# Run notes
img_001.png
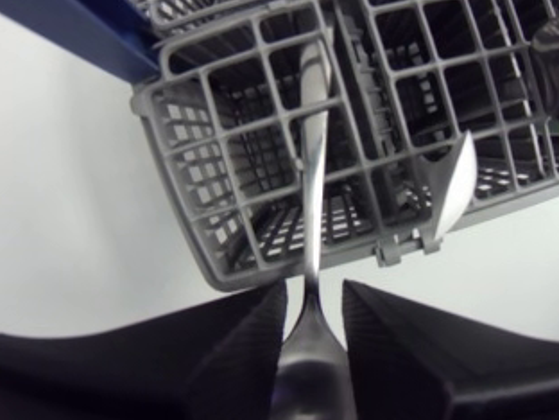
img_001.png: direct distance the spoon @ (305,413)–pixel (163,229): 17 cm
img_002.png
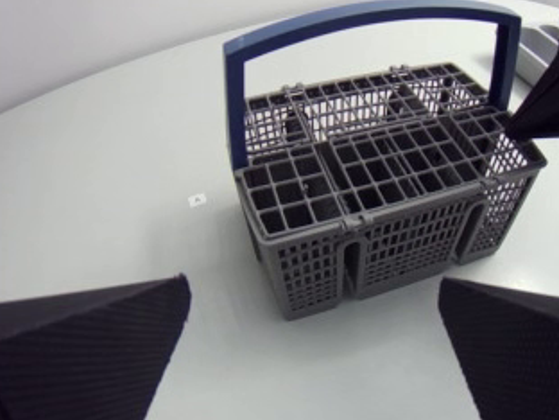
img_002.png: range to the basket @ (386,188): 27 cm
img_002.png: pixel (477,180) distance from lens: 25 cm
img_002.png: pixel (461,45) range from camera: 59 cm
